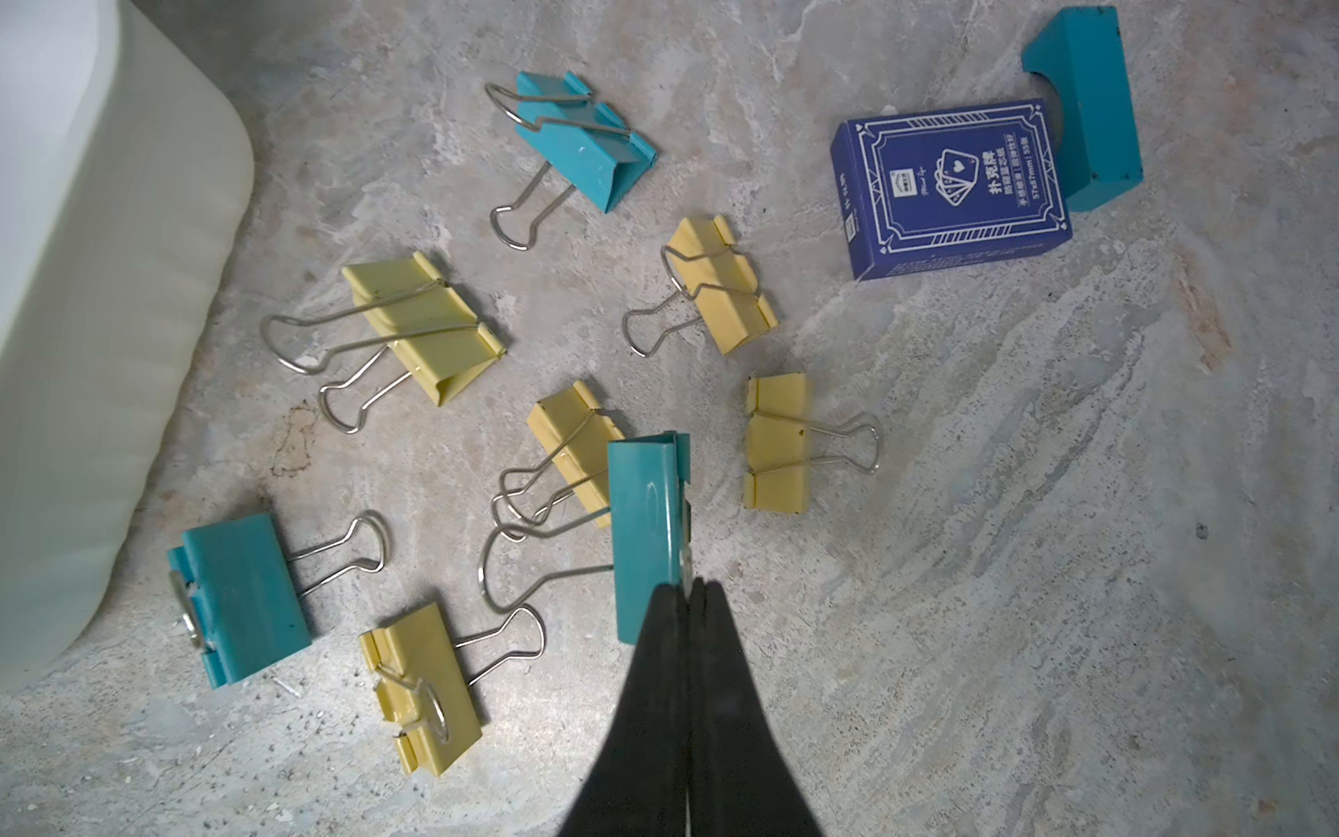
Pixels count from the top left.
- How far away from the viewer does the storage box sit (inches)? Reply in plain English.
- About 7.6 in from the camera.
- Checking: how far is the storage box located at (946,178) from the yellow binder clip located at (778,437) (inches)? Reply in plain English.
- Somewhere around 4.8 in.
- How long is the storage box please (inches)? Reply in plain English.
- around 3.4 in
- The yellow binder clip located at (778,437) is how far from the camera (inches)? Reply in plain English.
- 7.4 in or so.
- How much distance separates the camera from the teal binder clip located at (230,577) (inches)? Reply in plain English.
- Around 6.4 in.
